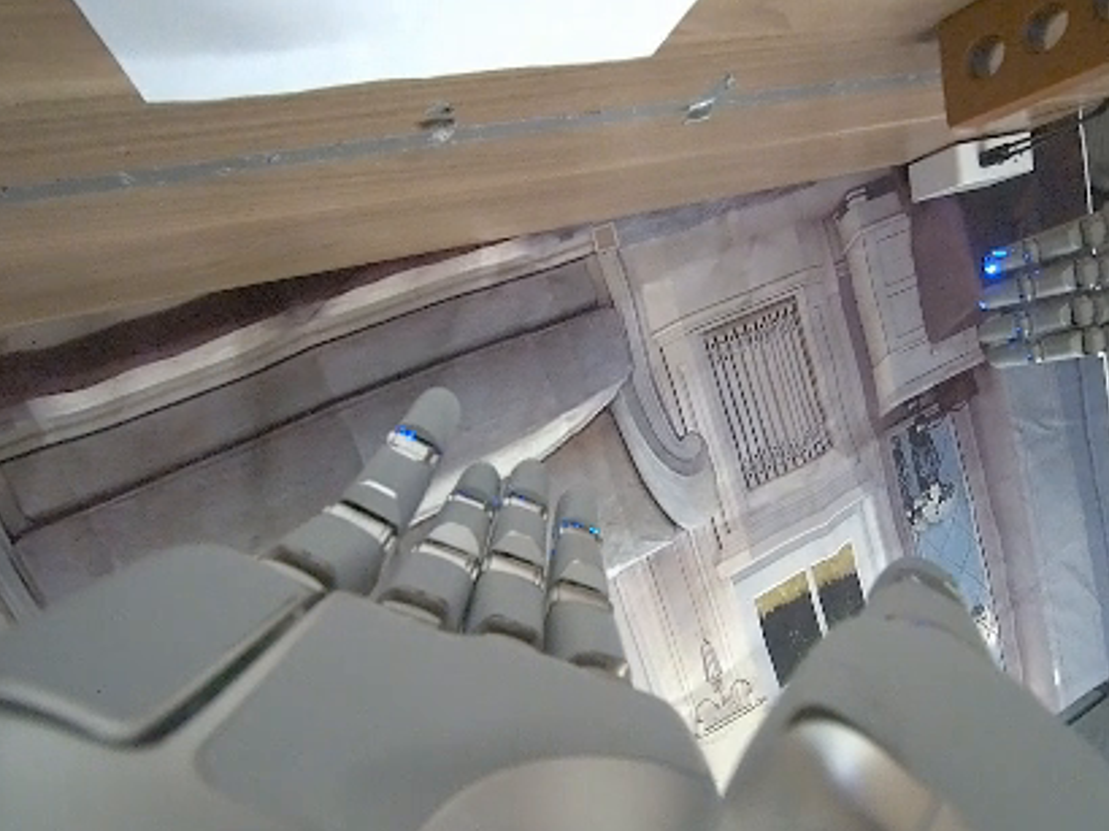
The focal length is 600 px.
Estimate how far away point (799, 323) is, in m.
0.745
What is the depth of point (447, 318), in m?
0.576
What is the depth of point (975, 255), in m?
0.852
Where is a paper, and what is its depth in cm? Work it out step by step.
Pixel: (390, 33)
Endpoints: (106, 47), (658, 47)
Apparent span = 658 - 106 = 552 px
Actual span ~ 21.5 cm
Distance = focal length * actual span / apparent span = 600 * 21.5 / 552 = 23.4 cm
